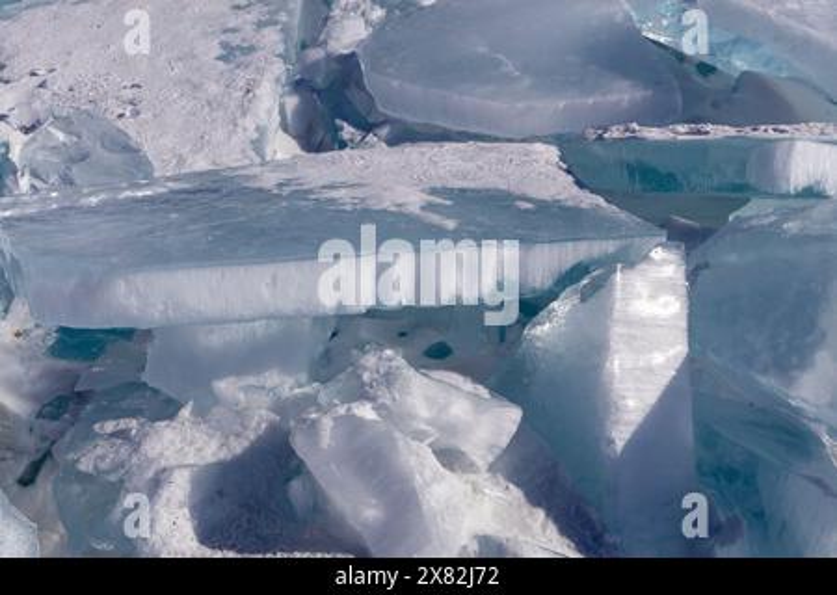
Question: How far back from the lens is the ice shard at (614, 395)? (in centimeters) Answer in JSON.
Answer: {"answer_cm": 378.2}

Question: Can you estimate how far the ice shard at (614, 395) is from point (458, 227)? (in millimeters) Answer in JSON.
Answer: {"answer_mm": 557}

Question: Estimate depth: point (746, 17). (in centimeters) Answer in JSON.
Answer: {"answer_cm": 481.4}

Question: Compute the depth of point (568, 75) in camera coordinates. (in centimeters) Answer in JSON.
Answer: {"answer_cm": 466.2}

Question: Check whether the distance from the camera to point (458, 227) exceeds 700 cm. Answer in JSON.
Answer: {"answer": false}

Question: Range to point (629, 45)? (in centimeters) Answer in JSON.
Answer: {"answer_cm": 476.4}

